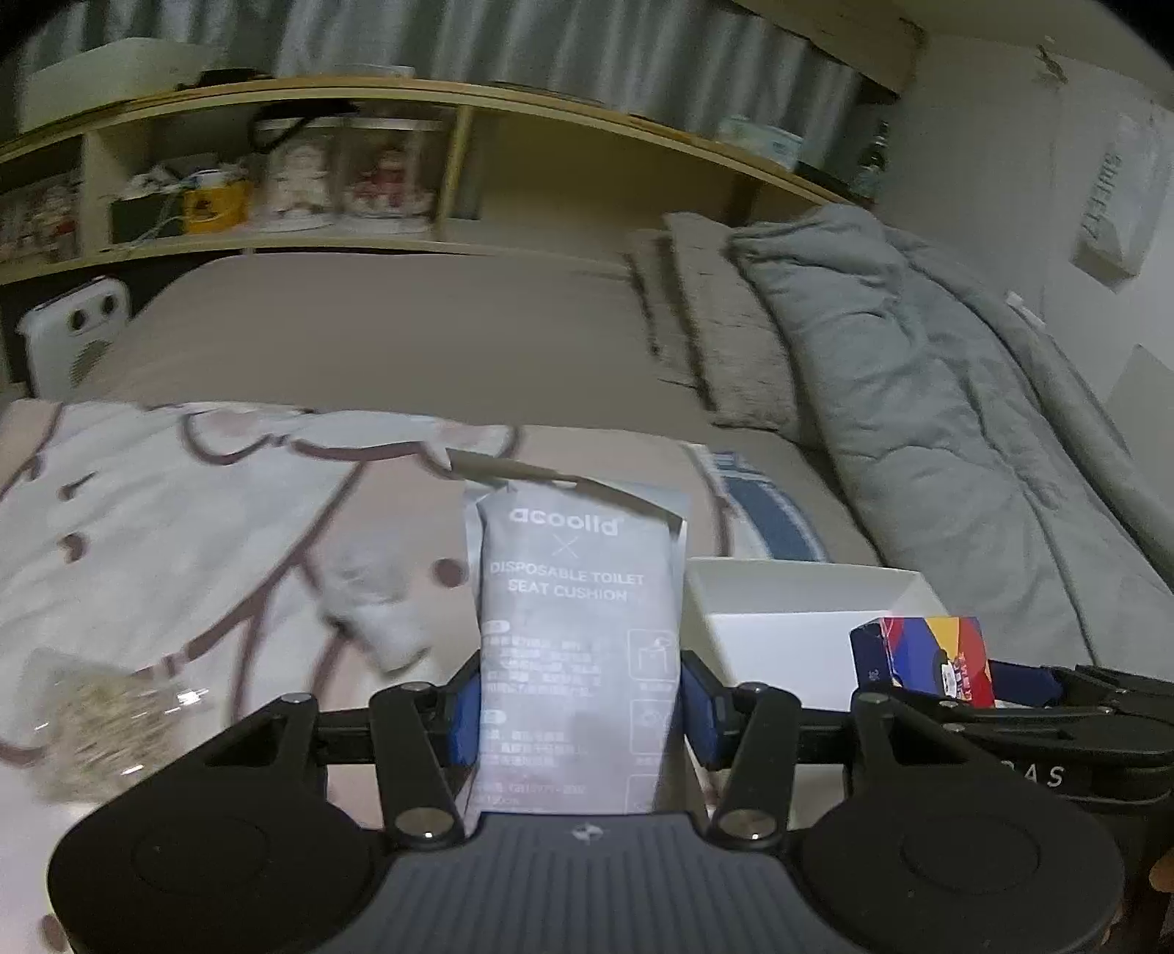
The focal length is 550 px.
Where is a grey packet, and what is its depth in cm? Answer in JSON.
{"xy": [579, 624], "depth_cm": 13.6}
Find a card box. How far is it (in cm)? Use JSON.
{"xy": [925, 657], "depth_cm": 18.0}
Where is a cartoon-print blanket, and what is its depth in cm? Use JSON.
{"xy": [183, 529], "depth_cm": 29.8}
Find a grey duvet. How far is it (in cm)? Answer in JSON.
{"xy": [918, 382], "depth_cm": 54.9}
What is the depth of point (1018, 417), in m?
0.51
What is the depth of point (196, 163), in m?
0.67
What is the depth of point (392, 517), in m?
0.36
